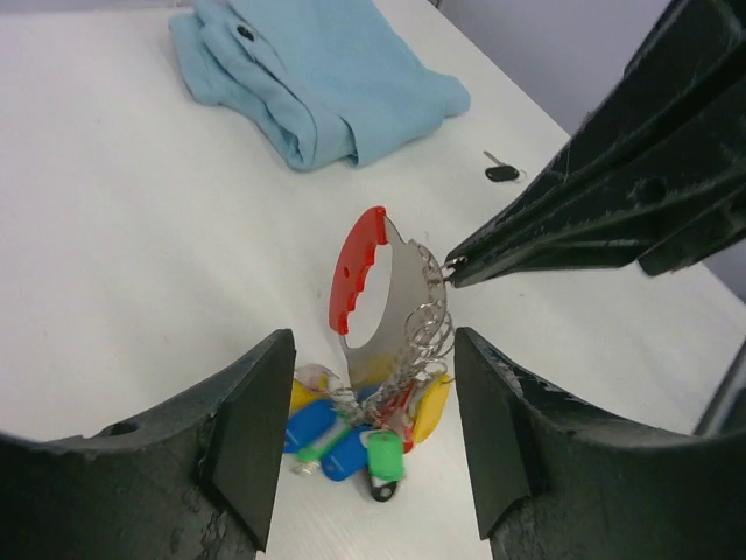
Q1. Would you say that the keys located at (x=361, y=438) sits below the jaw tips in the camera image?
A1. Yes

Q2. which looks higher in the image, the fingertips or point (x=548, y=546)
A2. The fingertips

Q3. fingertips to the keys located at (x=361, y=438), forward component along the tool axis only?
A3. 1.1 inches

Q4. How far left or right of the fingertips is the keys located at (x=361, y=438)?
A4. Left: 0.4 inches

